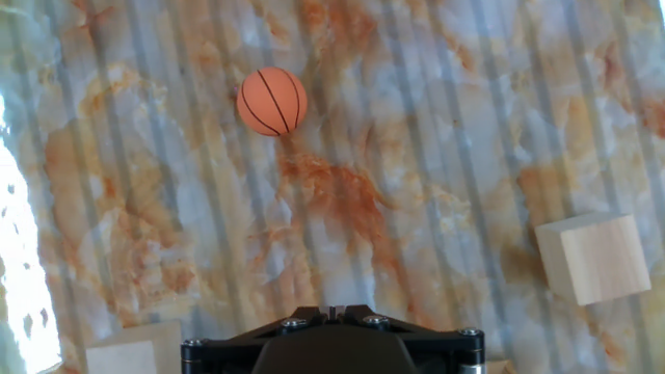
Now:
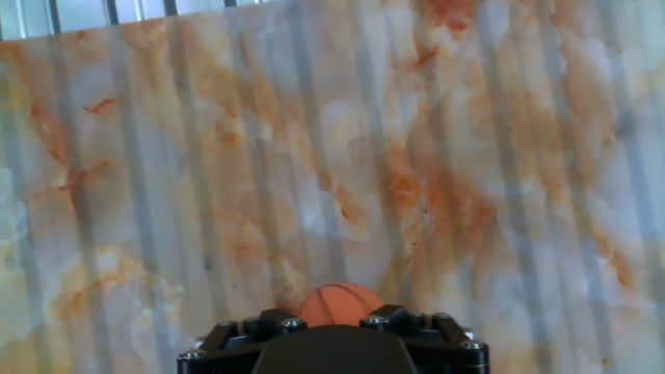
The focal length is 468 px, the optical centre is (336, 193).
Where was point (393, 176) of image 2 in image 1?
[305, 3]
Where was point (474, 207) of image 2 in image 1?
[361, 22]
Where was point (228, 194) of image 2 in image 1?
[193, 23]
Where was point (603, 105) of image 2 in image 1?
out of view
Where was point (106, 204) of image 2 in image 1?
[112, 34]
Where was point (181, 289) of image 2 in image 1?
[165, 89]
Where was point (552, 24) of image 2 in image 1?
out of view
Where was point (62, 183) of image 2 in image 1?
[83, 23]
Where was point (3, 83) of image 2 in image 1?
out of view
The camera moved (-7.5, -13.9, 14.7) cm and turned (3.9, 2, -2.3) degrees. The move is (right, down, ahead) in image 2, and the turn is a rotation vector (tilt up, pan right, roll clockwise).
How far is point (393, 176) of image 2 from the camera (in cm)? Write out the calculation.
Same point in image 1: (305, 3)
Lens distortion: small
Without the rotation = (305, 3) rotated by (-3.9, -2, 2.3) degrees = (296, 37)
Disparity in y = 37 - 176 = -139 px
Pixels from centre = 37 - 193 = -156 px
Depth = (focal length * move down - pixels from centre * move ahead) / disparity = (468 * (-13.9) - (-156) * 14.7) / (-139) = (-6505.2 - (-2293.2)) / (-139) = -4212 / (-139) = 30.3 cm
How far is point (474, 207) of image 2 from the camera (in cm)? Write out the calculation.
Same point in image 1: (361, 22)
Lens distortion: small
Without the rotation = (361, 22) rotated by (-3.9, -2, 2.3) degrees = (350, 58)
Disparity in y = 58 - 207 = -149 px
Pixels from centre = 58 - 193 = -135 px
Depth = (focal length * move down - pixels from centre * move ahead) / disparity = (468 * (-13.9) - (-135) * 14.7) / (-149) = (-6505.2 - (-1984.5)) / (-149) = -4520.7 / (-149) = 30.3 cm
